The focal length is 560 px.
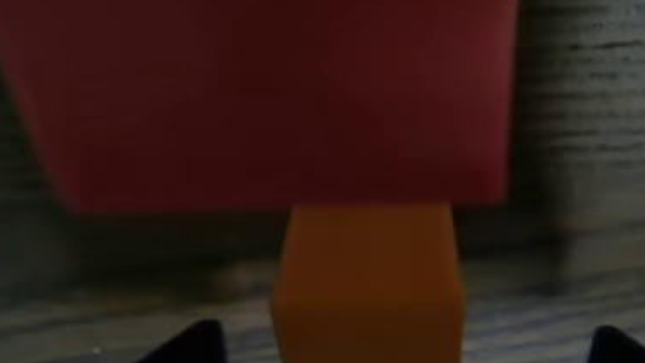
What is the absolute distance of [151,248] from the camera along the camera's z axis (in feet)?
0.351

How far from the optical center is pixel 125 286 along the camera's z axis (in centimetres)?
11.3

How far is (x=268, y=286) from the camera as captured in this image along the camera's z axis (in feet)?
0.360

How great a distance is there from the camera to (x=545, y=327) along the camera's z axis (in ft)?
0.359

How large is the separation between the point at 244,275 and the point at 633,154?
0.072m

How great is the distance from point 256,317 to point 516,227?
53 millimetres

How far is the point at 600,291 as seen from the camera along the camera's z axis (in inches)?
4.05

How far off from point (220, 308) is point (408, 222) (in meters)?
0.050

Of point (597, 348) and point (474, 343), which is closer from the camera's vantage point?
point (597, 348)

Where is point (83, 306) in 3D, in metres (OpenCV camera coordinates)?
(-0.046, 0.024, 0.117)

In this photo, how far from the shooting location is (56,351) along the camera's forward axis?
0.126m

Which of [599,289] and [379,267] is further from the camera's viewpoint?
[599,289]

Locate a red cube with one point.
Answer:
(239, 12)

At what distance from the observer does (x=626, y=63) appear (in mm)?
77

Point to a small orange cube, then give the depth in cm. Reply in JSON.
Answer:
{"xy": [369, 292], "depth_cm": 7.3}

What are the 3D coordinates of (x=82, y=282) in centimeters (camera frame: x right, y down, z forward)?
(-4.4, 1.9, 11.3)

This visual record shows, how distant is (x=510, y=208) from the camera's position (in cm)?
9.4

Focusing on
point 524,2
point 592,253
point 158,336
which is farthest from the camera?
point 158,336
